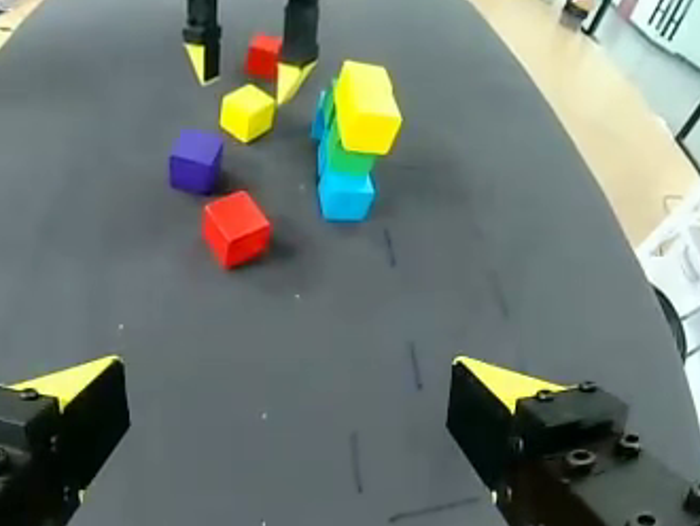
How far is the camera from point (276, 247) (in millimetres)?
292

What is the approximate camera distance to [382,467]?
0.229 metres

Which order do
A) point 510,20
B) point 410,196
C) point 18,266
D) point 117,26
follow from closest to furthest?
point 18,266
point 410,196
point 117,26
point 510,20

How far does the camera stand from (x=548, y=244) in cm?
37.4

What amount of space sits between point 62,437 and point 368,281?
0.789 feet

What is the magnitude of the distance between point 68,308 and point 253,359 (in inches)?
4.42

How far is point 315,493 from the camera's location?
0.211 meters

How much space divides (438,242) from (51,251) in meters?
0.271

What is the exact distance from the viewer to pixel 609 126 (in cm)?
242.9

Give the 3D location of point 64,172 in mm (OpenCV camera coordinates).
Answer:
(-204, -60, 271)

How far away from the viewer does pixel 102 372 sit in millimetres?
88

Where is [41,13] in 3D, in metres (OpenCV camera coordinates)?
(-0.359, -0.285, 0.372)

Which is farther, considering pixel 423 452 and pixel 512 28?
pixel 512 28

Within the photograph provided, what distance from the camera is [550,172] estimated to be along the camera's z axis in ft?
1.452

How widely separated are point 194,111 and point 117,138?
0.071 metres

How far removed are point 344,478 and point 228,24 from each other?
0.463 m

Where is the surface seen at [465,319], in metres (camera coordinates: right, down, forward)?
(0.080, 0.040, 0.302)

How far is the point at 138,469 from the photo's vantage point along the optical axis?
0.190 m

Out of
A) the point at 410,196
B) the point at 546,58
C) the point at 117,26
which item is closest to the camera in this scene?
the point at 410,196

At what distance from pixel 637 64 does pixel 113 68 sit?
175.54 inches

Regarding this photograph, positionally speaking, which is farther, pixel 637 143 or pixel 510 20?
pixel 510 20

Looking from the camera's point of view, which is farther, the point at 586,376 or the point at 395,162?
the point at 395,162

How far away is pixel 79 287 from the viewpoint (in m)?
0.231
